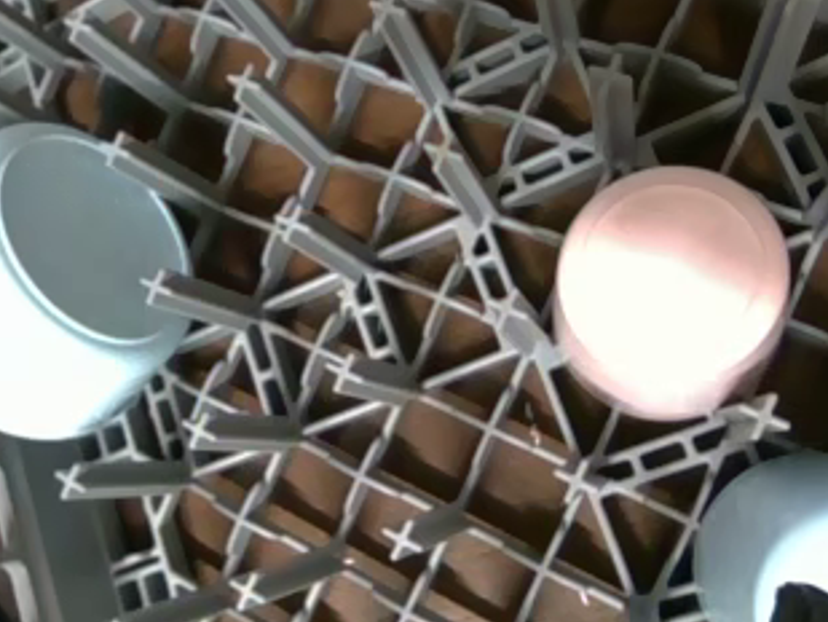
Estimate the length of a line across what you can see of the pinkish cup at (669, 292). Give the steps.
Real span ≈ 5.5 cm
Endpoints: (559, 282), (783, 304)
Apparent span = √((783 - 559)² + (304 - 282)²) = 225 px
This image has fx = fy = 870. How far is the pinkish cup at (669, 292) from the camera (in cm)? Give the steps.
Depth = focal length × real span / apparent span = 870 × 5.5 / 225 = 21.3 cm
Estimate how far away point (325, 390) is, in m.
0.359
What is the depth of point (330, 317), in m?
0.361
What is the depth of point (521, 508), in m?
0.329
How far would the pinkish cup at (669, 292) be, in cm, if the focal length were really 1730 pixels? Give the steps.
Depth = focal length × real span / apparent span = 1730 × 5.5 / 225 = 42.3 cm
